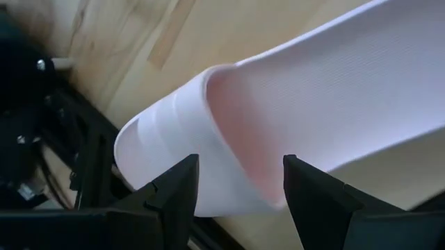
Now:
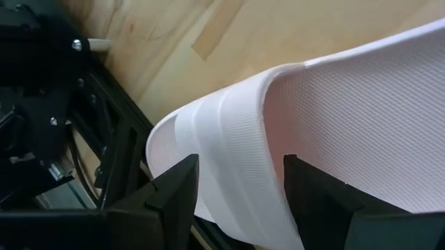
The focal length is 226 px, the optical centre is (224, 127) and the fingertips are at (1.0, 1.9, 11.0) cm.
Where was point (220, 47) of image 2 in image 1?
[171, 57]
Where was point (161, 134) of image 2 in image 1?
[127, 137]
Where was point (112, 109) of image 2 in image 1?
[82, 120]
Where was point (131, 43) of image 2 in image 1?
[93, 60]
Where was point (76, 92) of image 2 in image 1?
[44, 109]
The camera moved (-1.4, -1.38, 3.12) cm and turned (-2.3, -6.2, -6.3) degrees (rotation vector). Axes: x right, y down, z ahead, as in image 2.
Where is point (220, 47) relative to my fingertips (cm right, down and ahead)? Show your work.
Same point in image 1: (171, 57)
Lens distortion: small
With the camera's turn undone = (171, 57) rotated by (2.3, 6.2, 6.3) degrees = (204, 44)
Disparity in x = 204 - 220 = -16 px
Pixels from centre = 204 - 224 = -20 px
Depth = (focal length * move right - pixels from centre * move ahead) / disparity = (226 * (-1.4) - (-20) * 3.12) / (-16) = (-316.4 - (-62.4)) / (-16) = -254 / (-16) = 15.9 cm
Right of the camera = (x - centre x) * depth / focal length = (220 - 224) * 15.9 / 226 = -0.3 cm
Down from the camera = (y - centre y) * depth / focal length = (47 - 127) * 15.9 / 226 = -5.6 cm
Offset = (right, down, depth) - fingertips = (-0.3, -5.6, 15.9) - (1.0, 1.9, 11.0) = (-1.3, -7.5, 4.9) cm
Between the fingers? no
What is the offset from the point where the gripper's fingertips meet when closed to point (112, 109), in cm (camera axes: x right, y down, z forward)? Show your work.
Same point in image 1: (82, 120)
Lens distortion: small
With the camera's turn undone = (82, 120) rotated by (2.3, 6.2, 6.3) degrees = (116, 98)
Disparity in y = 98 - 109 = -11 px
Pixels from centre = 98 - 127 = -29 px
Depth = (focal length * move down - pixels from centre * move ahead) / disparity = (226 * (-1.38) - (-29) * 3.12) / (-11) = (-311.88 - (-90.48)) / (-11) = -221.4 / (-11) = 20.1 cm
Right of the camera = (x - centre x) * depth / focal length = (112 - 224) * 20.1 / 226 = -10.0 cm
Down from the camera = (y - centre y) * depth / focal length = (109 - 127) * 20.1 / 226 = -1.6 cm
Offset = (right, down, depth) - fingertips = (-10.0, -1.6, 20.1) - (1.0, 1.9, 11.0) = (-11.0, -3.5, 9.1) cm
Between the fingers? no
